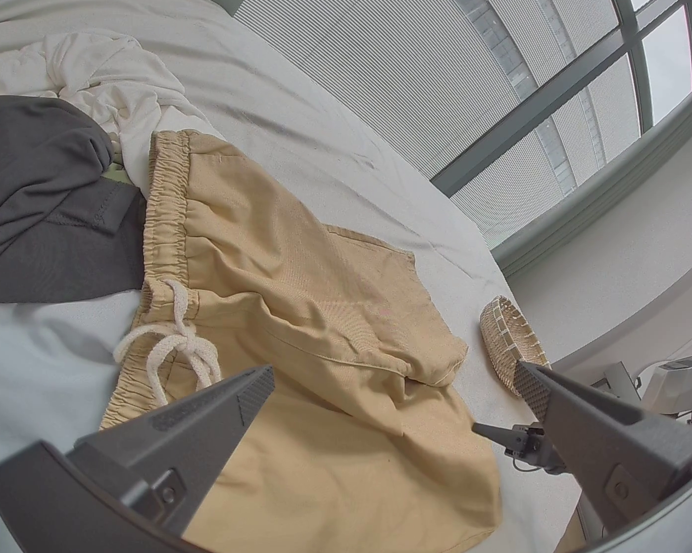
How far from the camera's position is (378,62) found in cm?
87.3

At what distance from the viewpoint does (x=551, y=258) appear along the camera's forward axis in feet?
5.167

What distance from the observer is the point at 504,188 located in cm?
130.1

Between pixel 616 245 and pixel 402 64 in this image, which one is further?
pixel 616 245

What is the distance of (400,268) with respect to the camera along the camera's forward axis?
1.510ft

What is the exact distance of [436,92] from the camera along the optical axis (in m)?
0.980

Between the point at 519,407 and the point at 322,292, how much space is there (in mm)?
522

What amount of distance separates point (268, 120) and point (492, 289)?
0.882 meters

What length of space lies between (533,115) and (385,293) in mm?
1353

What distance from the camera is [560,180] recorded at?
1.240m

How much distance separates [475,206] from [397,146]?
63.1cm

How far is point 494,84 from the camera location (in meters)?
0.927

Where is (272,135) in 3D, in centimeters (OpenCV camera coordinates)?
(-13.6, -24.0, 40.3)

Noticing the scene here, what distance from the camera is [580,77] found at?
2.360 feet

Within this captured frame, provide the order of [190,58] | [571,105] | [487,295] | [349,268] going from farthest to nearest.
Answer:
[571,105]
[487,295]
[190,58]
[349,268]

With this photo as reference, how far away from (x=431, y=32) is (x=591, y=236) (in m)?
1.783

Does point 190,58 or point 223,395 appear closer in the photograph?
point 223,395

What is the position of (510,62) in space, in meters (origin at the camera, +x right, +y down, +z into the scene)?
(0.785, -1.051, 0.824)

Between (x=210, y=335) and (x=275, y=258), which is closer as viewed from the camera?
(x=210, y=335)

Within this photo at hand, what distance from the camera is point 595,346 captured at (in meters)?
1.372

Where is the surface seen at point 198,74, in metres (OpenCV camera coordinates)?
(-0.273, -0.334, 0.335)

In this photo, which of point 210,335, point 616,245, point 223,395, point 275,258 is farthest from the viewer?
point 616,245

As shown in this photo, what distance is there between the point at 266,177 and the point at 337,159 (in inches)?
13.49
